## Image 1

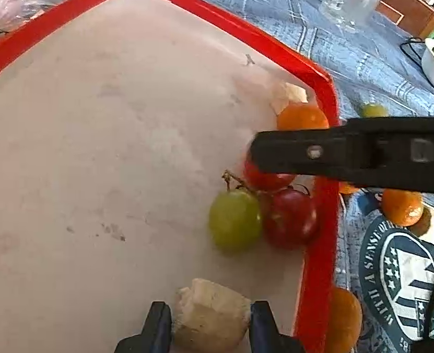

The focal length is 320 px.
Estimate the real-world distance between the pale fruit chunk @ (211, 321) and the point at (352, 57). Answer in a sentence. A straight line from the pale fruit chunk @ (211, 321) to the point at (352, 57) would be 14.2 inches long.
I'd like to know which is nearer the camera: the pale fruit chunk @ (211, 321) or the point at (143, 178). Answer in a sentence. Of the pale fruit chunk @ (211, 321) and the point at (143, 178), the one in front from the camera's view is the pale fruit chunk @ (211, 321).
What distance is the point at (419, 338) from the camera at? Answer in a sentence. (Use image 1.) The estimated depth of the point at (419, 338) from the camera is 6.8 inches.
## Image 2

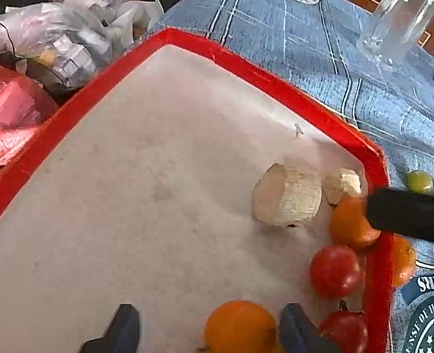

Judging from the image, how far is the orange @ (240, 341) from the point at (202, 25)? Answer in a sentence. The estimated distance from the point at (202, 25) to the orange @ (240, 341) is 12.2 inches.
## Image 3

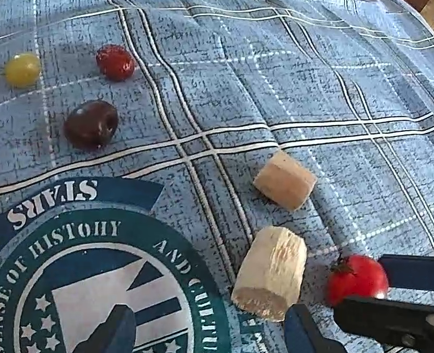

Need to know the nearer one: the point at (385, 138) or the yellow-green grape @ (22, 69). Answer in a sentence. Between the point at (385, 138) and the yellow-green grape @ (22, 69), the one that comes first in depth is the yellow-green grape @ (22, 69).
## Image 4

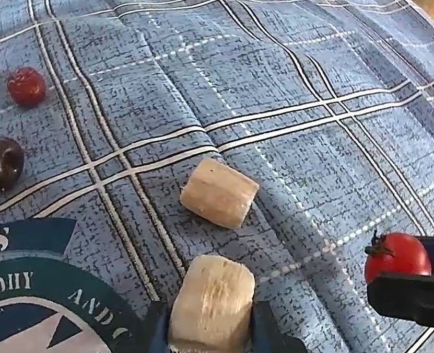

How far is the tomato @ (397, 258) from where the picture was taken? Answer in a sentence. The tomato @ (397, 258) lies at roughly 4.4 inches from the camera.
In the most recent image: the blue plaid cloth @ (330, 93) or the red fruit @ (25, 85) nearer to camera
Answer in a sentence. Of the blue plaid cloth @ (330, 93) and the red fruit @ (25, 85), nearest the camera position is the red fruit.
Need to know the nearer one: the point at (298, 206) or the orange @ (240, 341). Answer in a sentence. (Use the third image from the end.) Of the orange @ (240, 341) and the point at (298, 206), the one nearer the lens is the orange @ (240, 341).
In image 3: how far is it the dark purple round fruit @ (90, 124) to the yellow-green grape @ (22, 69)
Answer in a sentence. The distance separating the dark purple round fruit @ (90, 124) and the yellow-green grape @ (22, 69) is roughly 2.9 inches.
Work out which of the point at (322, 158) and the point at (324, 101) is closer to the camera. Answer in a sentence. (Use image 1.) When the point at (322, 158) and the point at (324, 101) are compared by distance to the camera, the closer is the point at (322, 158).
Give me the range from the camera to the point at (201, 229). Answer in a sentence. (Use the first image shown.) From where the picture was taken, the point at (201, 229) is about 6.0 inches away.
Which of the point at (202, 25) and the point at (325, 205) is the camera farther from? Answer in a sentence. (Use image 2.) Between the point at (325, 205) and the point at (202, 25), the one that lies farther from the camera is the point at (202, 25).
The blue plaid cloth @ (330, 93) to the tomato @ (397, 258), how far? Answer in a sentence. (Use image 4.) The real-world distance between the blue plaid cloth @ (330, 93) and the tomato @ (397, 258) is approximately 5.6 inches.
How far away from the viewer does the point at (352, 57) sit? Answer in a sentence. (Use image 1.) As far as I can tell, the point at (352, 57) is 13.9 inches from the camera.
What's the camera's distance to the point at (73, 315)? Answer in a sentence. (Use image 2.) The distance between the lens and the point at (73, 315) is 4.8 inches.
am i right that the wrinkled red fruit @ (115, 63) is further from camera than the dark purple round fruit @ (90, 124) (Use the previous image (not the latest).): yes
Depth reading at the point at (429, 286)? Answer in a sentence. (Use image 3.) The point at (429, 286) appears at a camera distance of 5.5 inches.
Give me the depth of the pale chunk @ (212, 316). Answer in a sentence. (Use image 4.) The pale chunk @ (212, 316) sits 3.9 inches from the camera.
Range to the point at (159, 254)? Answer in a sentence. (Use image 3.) The scene depth at the point at (159, 254) is 5.7 inches.
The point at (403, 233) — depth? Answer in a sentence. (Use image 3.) The estimated depth of the point at (403, 233) from the camera is 7.6 inches.
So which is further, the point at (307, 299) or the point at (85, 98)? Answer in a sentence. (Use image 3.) Measured from the camera, the farther of the point at (307, 299) and the point at (85, 98) is the point at (85, 98).
